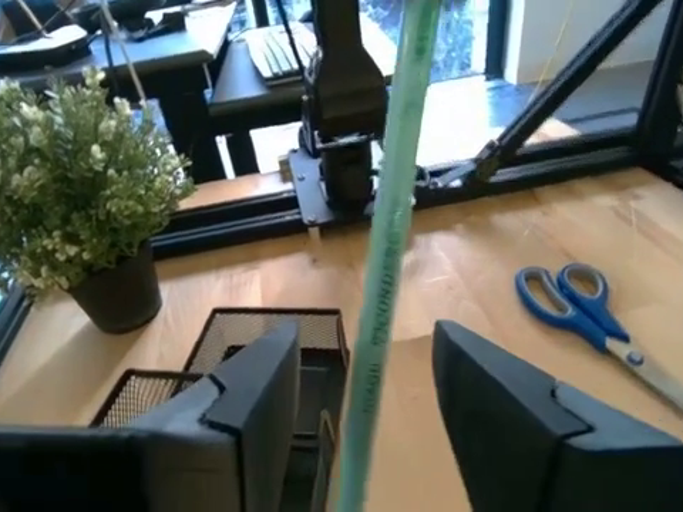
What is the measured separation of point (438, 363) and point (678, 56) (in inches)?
22.23

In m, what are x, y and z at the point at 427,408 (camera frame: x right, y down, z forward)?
(0.060, 0.108, 0.328)

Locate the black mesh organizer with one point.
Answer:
(315, 332)

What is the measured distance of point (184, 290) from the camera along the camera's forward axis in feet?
1.523

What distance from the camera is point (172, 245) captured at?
20.02 inches

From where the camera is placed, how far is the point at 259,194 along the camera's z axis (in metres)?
0.597

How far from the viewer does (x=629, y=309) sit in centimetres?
38.4

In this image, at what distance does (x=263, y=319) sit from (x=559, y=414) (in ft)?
1.023

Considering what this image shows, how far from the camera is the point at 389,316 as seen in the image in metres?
0.097

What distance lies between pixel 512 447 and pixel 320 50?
42.6 cm

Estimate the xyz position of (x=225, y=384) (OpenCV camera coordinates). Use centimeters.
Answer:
(-1.8, 2.0, 7.1)

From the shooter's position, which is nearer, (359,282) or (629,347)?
(629,347)

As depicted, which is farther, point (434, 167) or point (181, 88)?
point (181, 88)

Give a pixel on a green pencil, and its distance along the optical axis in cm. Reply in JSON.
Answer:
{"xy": [390, 214], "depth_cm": 9.5}

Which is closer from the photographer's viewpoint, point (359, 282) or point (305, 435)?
point (305, 435)

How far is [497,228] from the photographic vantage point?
1.630 ft

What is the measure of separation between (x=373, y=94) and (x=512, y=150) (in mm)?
178

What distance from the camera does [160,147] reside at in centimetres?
36.7

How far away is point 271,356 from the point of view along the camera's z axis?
0.083 meters
